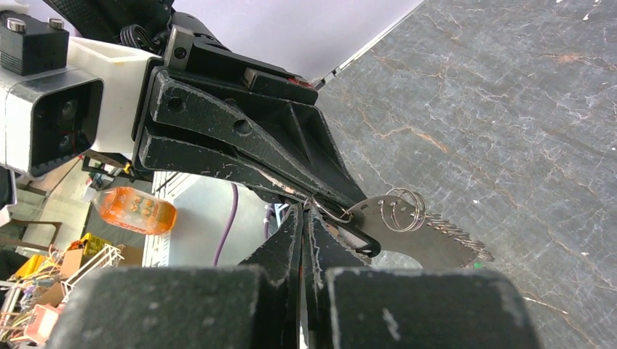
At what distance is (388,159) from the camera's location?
46.7 cm

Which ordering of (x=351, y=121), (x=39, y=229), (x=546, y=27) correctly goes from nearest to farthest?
1. (x=546, y=27)
2. (x=351, y=121)
3. (x=39, y=229)

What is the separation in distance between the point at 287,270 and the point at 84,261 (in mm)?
3021

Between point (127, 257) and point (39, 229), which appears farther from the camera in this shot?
point (39, 229)

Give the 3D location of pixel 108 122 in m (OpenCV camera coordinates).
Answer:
(-0.102, -0.027, 0.160)

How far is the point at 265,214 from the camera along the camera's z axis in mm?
579

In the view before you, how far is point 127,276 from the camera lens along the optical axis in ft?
0.11

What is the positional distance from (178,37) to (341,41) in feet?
1.92

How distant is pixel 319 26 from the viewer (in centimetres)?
63.6

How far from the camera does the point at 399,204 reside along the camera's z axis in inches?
6.36

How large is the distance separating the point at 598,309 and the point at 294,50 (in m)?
0.61

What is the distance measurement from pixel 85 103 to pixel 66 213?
4.86m

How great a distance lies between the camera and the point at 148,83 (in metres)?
0.16

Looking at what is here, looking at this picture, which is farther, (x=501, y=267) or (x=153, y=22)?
(x=501, y=267)

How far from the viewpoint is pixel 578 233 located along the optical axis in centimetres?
29.4

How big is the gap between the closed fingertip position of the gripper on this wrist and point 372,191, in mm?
326

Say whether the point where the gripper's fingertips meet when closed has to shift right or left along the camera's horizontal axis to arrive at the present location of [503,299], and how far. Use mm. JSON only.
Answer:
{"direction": "right", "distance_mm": 21}

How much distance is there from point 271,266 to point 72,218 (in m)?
4.79

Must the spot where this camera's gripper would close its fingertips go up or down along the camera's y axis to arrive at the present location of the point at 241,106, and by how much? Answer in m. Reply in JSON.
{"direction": "up", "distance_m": 0.055}

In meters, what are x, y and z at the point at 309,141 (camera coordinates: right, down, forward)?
(0.002, -0.021, 0.197)

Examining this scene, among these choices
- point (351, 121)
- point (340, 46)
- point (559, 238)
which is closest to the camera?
point (559, 238)

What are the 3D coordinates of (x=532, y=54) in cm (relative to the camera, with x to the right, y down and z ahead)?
(28.4, -15.3, 39.3)

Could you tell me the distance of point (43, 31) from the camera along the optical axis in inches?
4.73

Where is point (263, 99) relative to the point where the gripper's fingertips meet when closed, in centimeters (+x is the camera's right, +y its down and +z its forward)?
(-2.4, -6.1, 3.1)

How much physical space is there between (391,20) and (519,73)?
28.4 cm

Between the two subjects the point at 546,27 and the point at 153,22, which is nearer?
the point at 153,22

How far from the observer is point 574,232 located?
0.973ft
